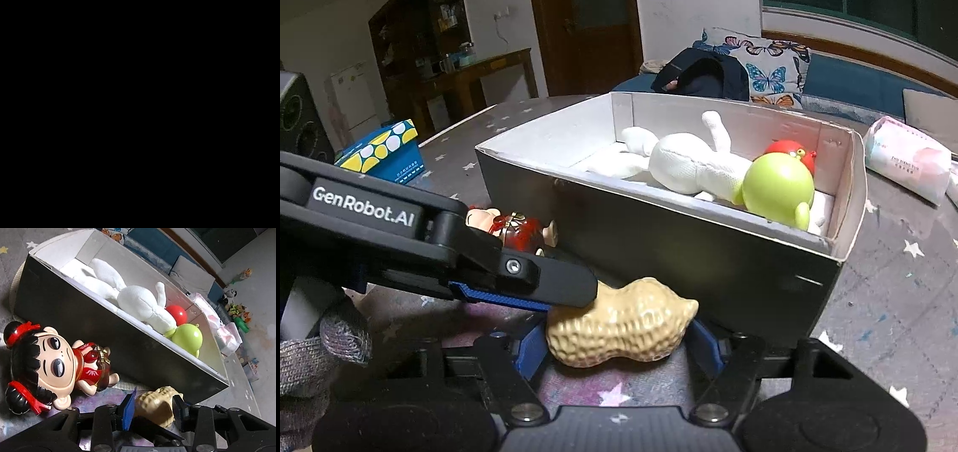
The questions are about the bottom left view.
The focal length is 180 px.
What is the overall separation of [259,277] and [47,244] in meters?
2.73

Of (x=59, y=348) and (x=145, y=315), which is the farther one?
(x=145, y=315)

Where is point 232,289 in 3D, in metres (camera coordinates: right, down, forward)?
(1.351, -0.775, 2.250)

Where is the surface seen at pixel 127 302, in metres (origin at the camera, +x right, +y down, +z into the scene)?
(-0.015, -0.052, 0.241)

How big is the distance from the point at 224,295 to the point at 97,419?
2.59m

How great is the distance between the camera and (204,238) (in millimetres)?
2289

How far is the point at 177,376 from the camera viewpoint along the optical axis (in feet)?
0.62

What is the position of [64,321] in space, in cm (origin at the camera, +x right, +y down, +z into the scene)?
(-6.4, -1.7, 14.5)

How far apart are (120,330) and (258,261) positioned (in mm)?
2922

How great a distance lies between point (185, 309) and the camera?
0.33 m

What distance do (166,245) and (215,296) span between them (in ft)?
3.34

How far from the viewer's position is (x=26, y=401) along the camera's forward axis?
0.08 meters

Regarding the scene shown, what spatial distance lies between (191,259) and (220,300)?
0.78m

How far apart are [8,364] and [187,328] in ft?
0.74

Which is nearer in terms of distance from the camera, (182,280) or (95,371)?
(95,371)

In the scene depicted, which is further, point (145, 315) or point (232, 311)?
point (232, 311)

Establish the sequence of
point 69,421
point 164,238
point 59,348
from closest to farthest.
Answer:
point 69,421, point 59,348, point 164,238

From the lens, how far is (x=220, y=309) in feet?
7.20

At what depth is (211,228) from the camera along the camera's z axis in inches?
84.87

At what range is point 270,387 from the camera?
58.34 inches

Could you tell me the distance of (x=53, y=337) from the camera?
0.11 metres

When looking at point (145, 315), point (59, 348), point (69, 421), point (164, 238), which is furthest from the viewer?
point (164, 238)

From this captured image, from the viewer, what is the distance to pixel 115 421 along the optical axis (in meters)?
0.09
